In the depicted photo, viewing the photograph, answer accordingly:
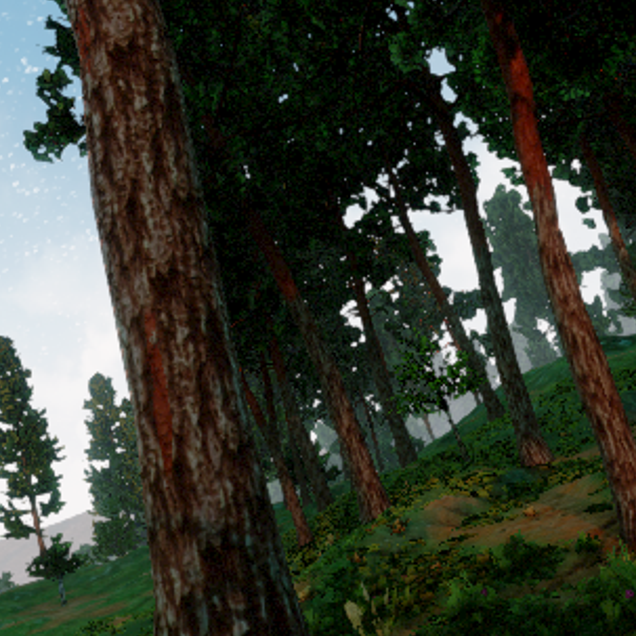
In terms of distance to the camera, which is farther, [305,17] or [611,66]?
[305,17]

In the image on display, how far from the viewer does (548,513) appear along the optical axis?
14.9 m

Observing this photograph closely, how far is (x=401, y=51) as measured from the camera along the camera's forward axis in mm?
18515

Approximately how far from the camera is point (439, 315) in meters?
79.0

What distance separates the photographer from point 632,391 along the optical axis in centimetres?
3093

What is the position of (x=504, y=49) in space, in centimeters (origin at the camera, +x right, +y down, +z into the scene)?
(346, -497, 1269)

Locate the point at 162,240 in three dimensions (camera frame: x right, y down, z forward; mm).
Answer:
(-1474, -721, 6345)

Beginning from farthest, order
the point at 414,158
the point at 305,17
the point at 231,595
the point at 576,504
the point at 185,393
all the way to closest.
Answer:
the point at 414,158, the point at 305,17, the point at 576,504, the point at 185,393, the point at 231,595

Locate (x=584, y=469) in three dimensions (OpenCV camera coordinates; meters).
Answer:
(7.71, 4.42, 19.47)

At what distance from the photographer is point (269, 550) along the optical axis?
5.63 m

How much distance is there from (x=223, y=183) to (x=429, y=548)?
19.3m

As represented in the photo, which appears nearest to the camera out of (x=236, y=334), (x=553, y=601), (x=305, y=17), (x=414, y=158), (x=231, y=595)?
(x=231, y=595)

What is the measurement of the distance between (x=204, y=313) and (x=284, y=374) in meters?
39.0

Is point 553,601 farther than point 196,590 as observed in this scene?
Yes

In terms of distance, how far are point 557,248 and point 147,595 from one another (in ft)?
137

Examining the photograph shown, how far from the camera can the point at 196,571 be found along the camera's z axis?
17.6 feet

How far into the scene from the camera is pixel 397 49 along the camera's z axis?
18.6 meters

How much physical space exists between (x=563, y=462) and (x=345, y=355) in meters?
41.6

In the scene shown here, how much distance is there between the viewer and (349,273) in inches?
1677

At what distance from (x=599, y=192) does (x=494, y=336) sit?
96.0 ft

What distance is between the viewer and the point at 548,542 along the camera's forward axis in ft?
40.5

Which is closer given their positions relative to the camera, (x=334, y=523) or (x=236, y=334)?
(x=334, y=523)

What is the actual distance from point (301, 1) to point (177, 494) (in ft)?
66.4
